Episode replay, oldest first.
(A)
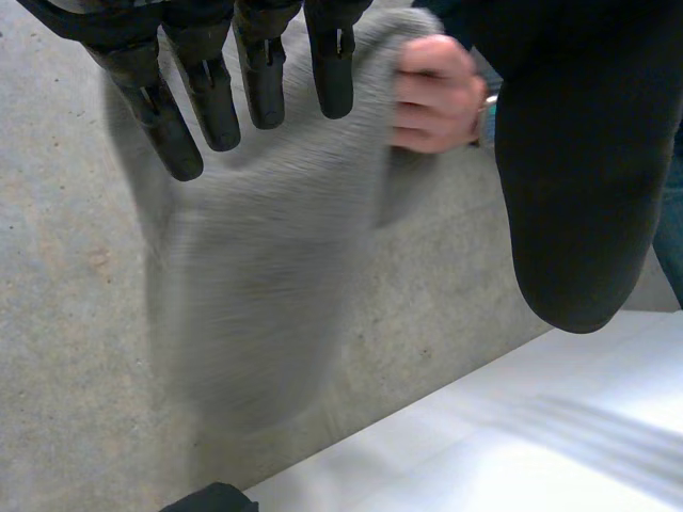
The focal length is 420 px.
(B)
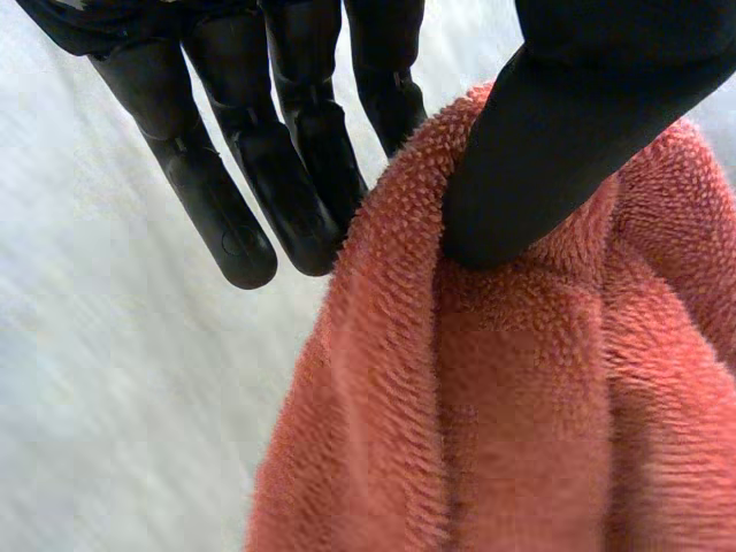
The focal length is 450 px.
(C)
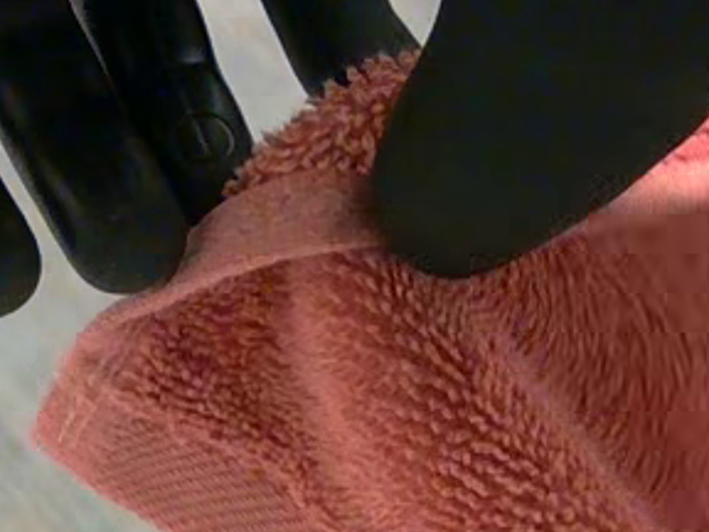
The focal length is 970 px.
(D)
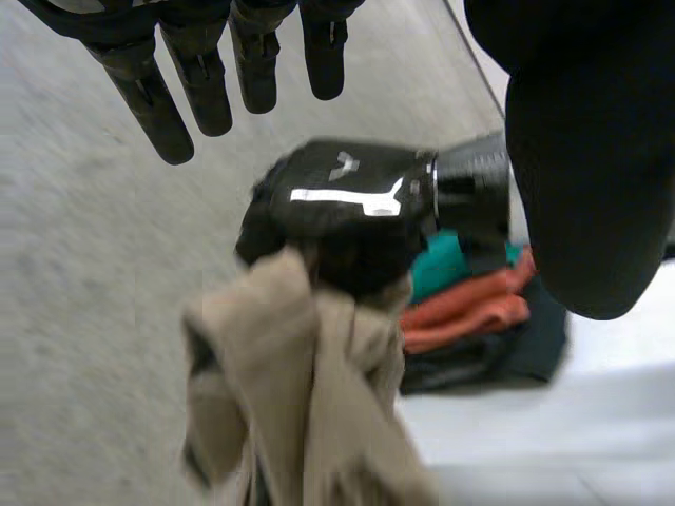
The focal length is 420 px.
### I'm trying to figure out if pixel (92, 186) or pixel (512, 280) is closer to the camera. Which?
pixel (512, 280)

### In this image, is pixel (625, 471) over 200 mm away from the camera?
yes

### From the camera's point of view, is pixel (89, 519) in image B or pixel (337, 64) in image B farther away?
pixel (337, 64) in image B

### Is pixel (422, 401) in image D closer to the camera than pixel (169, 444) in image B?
no

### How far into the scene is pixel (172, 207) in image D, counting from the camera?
718 mm

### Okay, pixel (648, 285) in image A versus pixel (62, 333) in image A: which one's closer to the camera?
pixel (62, 333) in image A

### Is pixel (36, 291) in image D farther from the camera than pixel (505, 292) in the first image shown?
no

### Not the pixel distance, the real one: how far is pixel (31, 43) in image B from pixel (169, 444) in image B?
519 mm

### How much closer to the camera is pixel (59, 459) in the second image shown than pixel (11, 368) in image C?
163 mm

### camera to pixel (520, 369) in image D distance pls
504 mm

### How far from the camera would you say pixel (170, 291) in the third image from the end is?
568 mm

